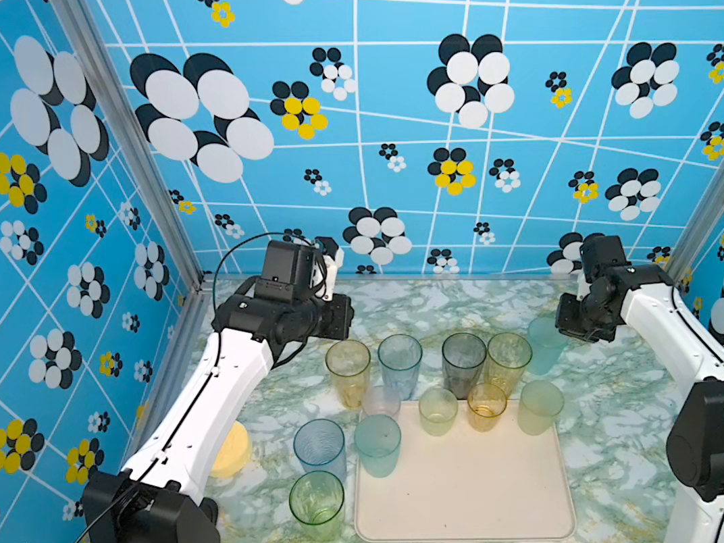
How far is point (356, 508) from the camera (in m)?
0.863
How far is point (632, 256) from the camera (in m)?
1.215
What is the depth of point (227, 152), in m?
1.015
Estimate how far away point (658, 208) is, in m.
1.114
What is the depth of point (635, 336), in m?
1.110
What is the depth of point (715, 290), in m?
1.087
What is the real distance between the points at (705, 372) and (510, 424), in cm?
47.6
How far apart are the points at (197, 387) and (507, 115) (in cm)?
77.0
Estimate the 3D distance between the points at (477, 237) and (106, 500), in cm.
95.1
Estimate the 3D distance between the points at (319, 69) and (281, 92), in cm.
8.4
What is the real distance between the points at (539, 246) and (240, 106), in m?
0.732
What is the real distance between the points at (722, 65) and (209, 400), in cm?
100.2
